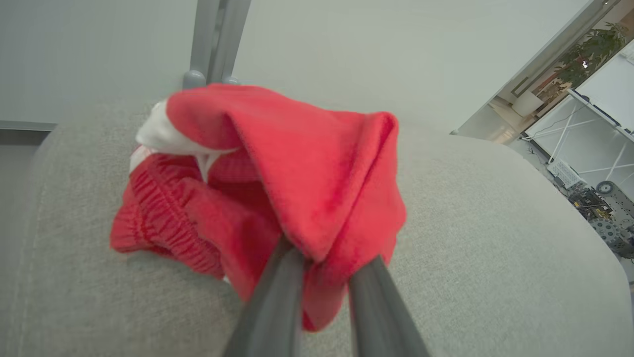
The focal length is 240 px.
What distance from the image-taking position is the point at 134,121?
0.629 ft

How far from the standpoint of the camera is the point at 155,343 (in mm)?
111

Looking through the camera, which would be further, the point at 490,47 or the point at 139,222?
the point at 490,47

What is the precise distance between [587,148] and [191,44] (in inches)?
152.14

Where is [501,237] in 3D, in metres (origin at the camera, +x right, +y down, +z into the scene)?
(0.218, 0.070, 0.280)

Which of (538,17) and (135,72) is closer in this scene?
(135,72)

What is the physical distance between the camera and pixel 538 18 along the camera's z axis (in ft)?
2.203

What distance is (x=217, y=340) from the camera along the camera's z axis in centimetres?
11.8

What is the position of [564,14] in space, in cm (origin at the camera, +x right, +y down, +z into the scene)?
(76.1, -50.4, 69.2)

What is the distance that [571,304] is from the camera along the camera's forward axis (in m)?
0.260

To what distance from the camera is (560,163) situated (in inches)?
103.64

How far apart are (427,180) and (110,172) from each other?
0.302 m

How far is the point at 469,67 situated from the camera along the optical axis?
2.460 ft

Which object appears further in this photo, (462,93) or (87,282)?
(462,93)

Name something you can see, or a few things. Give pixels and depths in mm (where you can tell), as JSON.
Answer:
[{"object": "red garment", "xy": [296, 164]}, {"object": "seat", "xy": [495, 223], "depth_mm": 295}]

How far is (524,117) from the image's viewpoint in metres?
3.281

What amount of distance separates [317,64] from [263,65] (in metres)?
0.126

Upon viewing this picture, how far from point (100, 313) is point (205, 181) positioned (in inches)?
3.38
